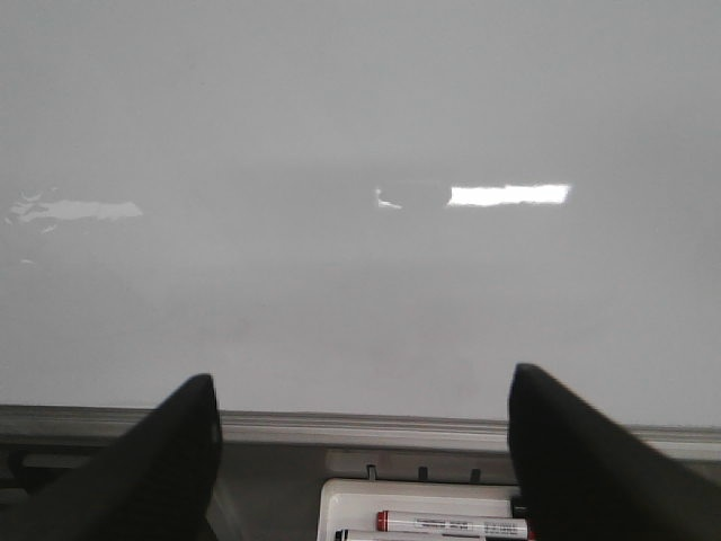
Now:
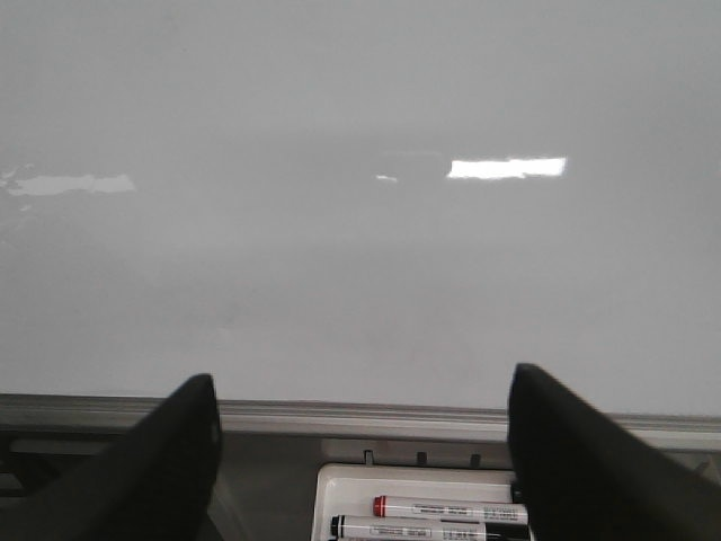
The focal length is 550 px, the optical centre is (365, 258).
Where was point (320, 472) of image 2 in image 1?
[323, 488]
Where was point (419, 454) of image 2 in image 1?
[420, 469]
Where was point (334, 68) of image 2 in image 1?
[339, 99]
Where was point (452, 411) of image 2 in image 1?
[451, 423]
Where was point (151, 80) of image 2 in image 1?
[171, 110]
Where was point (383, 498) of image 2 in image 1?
[386, 513]
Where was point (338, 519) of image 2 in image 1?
[341, 533]
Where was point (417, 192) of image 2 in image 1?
[417, 213]
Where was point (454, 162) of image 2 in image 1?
[454, 190]
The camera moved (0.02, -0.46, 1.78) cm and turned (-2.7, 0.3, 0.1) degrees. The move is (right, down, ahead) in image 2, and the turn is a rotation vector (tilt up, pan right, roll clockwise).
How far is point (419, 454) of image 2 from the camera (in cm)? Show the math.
Match in image 1: (420, 469)
Lens distortion: small
Without the rotation = (420, 469) rotated by (2.7, -0.3, -0.1) degrees = (417, 440)
Parallax in y = 440 − 454 = -14 px
Pixels from centre = 440 − 258 = 182 px
Depth = (focal length × move down − pixels from centre × move ahead) ÷ parallax = (550 × (-0.46) − 182 × 1.78) ÷ (-14) = (-253 − 323.96) ÷ (-14) = -576.96 ÷ (-14) = 41.2 cm
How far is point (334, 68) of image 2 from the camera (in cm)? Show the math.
Match in image 1: (339, 99)
Lens distortion: small
Without the rotation = (339, 99) rotated by (2.7, -0.3, -0.1) degrees = (335, 71)
Parallax in y = 71 − 68 = 3 px, too small to triangulate
Depth by eye ≈ 27.0 cm
